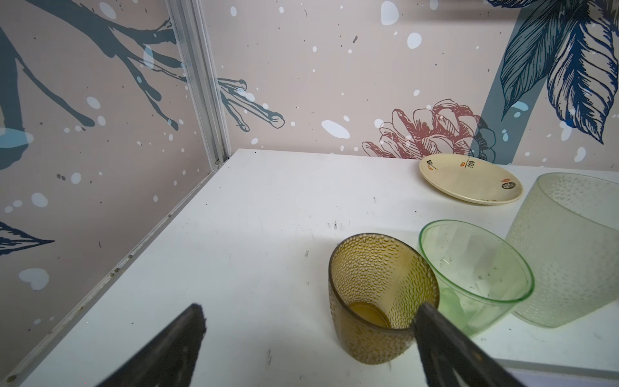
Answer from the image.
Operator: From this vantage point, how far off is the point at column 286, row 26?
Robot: Approximately 0.39 m
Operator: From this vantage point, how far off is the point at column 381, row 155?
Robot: Approximately 0.49 m
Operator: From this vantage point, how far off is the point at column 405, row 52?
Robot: Approximately 0.39 m
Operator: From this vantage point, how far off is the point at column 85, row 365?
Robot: Approximately 0.18 m
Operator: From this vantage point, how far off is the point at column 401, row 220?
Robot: Approximately 0.31 m
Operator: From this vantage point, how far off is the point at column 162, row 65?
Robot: Approximately 0.36 m
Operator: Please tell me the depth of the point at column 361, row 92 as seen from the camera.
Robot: Approximately 0.43 m
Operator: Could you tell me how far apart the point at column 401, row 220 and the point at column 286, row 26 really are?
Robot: Approximately 0.37 m
